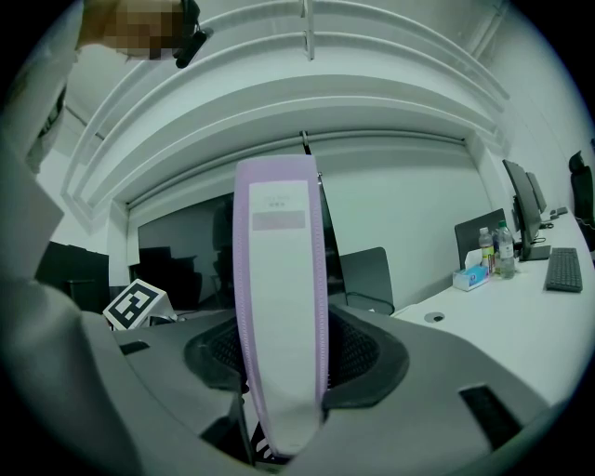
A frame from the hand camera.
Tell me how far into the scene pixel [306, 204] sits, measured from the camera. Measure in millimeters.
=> about 72 mm
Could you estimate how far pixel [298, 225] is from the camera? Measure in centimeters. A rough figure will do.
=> about 7 cm
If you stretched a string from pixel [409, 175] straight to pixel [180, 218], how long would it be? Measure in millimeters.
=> about 1184 mm
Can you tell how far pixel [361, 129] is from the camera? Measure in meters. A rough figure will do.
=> about 0.79 m
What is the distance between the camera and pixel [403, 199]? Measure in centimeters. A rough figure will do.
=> about 71 cm
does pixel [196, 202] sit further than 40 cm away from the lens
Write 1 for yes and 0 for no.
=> 1
